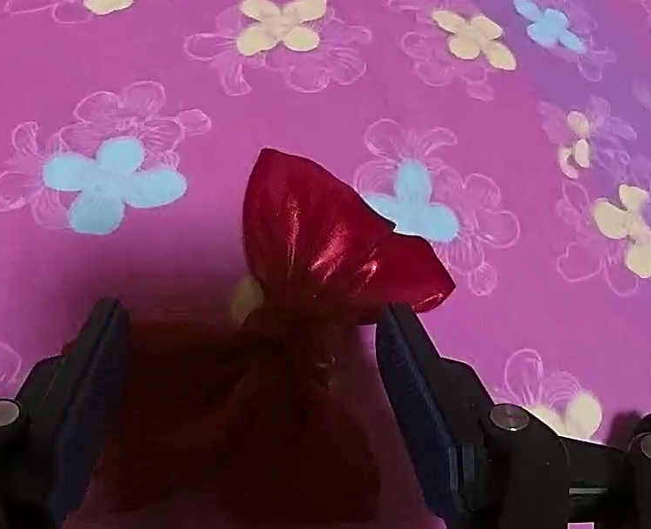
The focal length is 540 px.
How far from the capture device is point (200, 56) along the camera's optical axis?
0.182 meters

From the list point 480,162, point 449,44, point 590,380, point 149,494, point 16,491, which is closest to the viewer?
point 16,491

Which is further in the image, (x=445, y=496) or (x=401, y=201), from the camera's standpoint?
(x=401, y=201)

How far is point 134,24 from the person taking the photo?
183 millimetres

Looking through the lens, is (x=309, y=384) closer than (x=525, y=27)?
Yes

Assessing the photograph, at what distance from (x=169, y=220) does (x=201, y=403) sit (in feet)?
0.187

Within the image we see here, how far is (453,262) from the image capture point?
0.173 m

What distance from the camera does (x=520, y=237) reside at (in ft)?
0.598

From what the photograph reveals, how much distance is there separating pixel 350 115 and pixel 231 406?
110 millimetres

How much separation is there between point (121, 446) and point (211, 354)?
3.5 cm

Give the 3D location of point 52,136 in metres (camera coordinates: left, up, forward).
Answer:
(0.091, 0.041, 0.158)

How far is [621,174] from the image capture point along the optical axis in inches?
8.16

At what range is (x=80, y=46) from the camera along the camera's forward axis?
0.173m

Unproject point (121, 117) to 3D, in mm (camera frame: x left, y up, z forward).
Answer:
(69, 49, 166)

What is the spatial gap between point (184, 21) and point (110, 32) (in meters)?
0.030

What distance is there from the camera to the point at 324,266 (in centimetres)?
14.7

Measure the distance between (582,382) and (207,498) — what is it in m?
0.125

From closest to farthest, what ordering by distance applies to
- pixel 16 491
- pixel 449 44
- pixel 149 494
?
pixel 16 491
pixel 149 494
pixel 449 44

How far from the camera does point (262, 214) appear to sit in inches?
5.93

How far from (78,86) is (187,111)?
1.66 inches

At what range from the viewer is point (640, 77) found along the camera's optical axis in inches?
9.42

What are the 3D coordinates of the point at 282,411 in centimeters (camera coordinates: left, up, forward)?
(1.1, -3.9, 13.8)

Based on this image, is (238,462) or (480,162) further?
(480,162)
